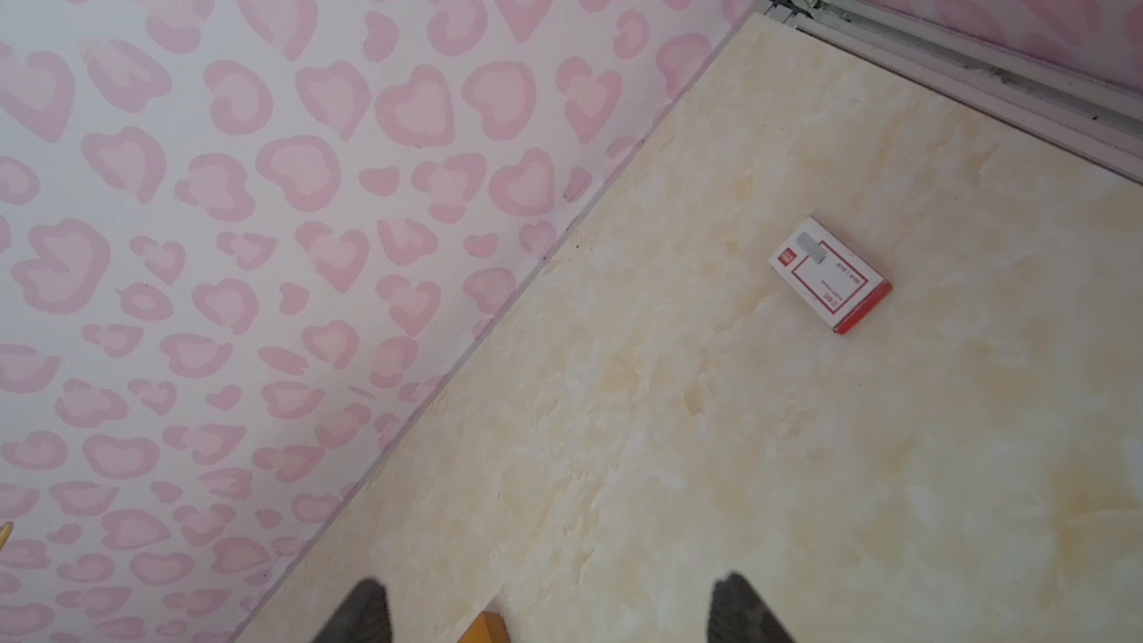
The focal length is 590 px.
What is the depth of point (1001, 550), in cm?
26.5
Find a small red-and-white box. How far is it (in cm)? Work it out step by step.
Position in the image: (842, 288)
Edges: (790, 235), (867, 313)
Apparent size = √((867 − 790)² + (313 − 235)²) = 110 px
Physical size ≈ 6.9 cm
Depth = focal length × physical size ÷ apparent size = 590 × 6.9 ÷ 110 = 37.0 cm
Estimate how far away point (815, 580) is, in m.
0.316
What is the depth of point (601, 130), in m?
0.600
